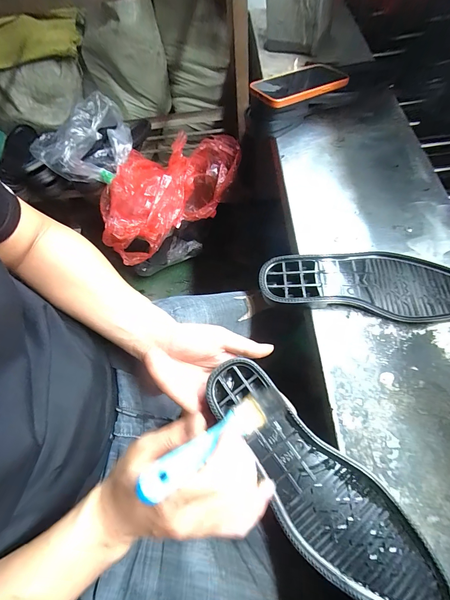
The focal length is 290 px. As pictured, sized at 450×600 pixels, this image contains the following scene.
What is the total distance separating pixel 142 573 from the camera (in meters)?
0.362

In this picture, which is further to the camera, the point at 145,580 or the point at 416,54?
the point at 416,54

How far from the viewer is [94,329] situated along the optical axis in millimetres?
367

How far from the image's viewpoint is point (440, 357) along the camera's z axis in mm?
330

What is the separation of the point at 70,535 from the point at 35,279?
27.8 cm

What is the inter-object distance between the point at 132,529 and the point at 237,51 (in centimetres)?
73.6

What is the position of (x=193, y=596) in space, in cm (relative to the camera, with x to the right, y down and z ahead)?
(-4.1, 37.9, 37.3)

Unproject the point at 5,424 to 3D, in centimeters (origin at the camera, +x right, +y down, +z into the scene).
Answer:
(-18.3, 10.4, 24.2)

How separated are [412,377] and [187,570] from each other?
1.231 ft

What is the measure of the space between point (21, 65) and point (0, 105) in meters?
0.175

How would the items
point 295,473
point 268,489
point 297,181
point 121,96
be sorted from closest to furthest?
point 268,489
point 295,473
point 297,181
point 121,96

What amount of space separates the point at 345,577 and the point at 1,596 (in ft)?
0.934

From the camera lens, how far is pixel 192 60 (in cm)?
96.4

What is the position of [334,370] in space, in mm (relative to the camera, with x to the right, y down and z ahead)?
(128, 83, 335)

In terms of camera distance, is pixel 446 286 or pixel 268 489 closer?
pixel 268 489

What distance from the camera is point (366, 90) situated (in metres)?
0.504

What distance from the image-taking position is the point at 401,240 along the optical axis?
409mm

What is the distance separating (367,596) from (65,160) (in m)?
0.946

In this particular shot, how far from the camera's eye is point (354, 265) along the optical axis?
0.376 m

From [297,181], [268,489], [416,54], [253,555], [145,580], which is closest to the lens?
[268,489]

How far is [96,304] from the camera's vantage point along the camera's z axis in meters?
0.364

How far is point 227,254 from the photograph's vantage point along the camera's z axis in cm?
117.1

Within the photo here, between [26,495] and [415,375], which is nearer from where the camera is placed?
[26,495]
